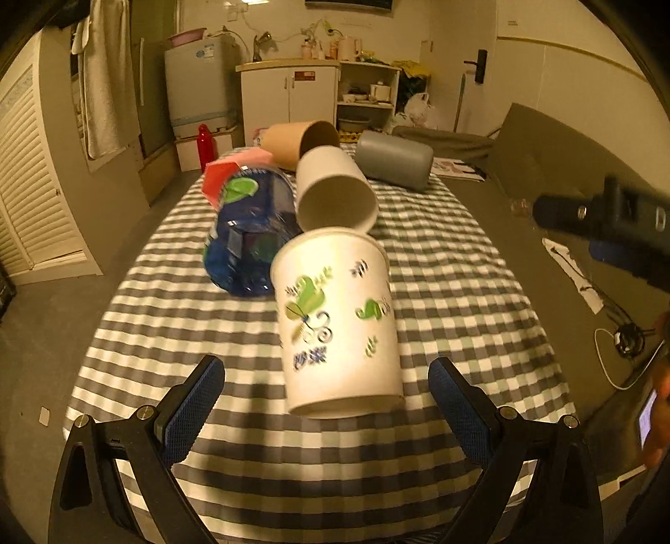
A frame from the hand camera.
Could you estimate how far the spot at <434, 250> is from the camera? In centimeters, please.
around 23.6 cm

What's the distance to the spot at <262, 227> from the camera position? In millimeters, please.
around 148 mm

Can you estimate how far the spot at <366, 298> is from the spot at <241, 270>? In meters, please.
around 0.094 m

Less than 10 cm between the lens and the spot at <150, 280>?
nope

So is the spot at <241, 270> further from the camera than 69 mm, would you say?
yep

